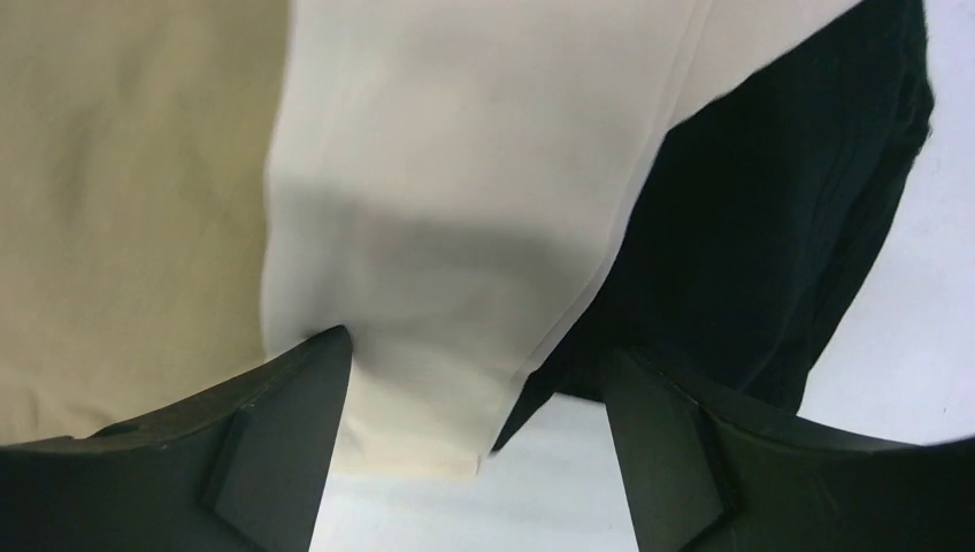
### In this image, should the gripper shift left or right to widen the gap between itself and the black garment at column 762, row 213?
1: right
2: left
2

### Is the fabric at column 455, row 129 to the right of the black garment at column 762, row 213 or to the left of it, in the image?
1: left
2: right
1

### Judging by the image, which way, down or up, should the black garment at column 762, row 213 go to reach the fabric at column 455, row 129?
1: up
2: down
1

